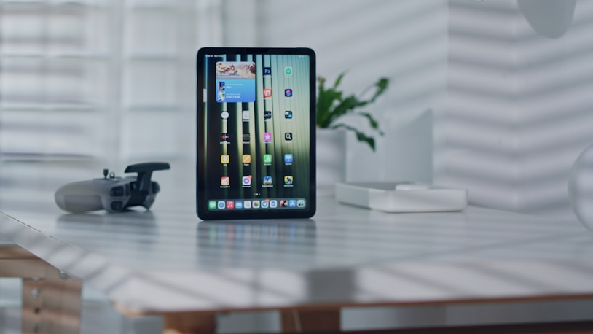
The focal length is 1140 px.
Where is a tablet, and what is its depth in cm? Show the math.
Position in the image: (256, 133)
Opposite edges: (255, 218), (256, 49)
Apparent span = sqrt((256 - 255)**2 + (218 - 49)**2) = 169 px
Physical span ~ 24.4 cm
Distance = focal length * physical span / apparent span = 1140 * 24.4 / 169 = 164.6 cm
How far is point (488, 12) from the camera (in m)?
2.058
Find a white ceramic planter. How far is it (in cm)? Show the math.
Position in the image: (330, 158)
Opposite edges: (328, 192), (332, 130)
Apparent span = sqrt((332 - 328)**2 + (192 - 130)**2) = 62 px
Physical span ~ 11.5 cm
Distance = focal length * physical span / apparent span = 1140 * 11.5 / 62 = 211.5 cm
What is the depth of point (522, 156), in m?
2.011
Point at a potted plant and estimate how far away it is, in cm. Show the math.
Position in the image: (336, 125)
Opposite edges: (320, 189), (383, 76)
Apparent span = sqrt((383 - 320)**2 + (189 - 76)**2) = 129 px
Physical span ~ 24.8 cm
Distance = focal length * physical span / apparent span = 1140 * 24.8 / 129 = 219.2 cm
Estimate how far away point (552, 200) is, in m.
1.943
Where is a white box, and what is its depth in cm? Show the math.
Position in the image: (402, 196)
Opposite edges: (335, 193), (466, 200)
Apparent span = sqrt((466 - 335)**2 + (200 - 193)**2) = 131 px
Physical span ~ 20.0 cm
Distance = focal length * physical span / apparent span = 1140 * 20.0 / 131 = 174.0 cm
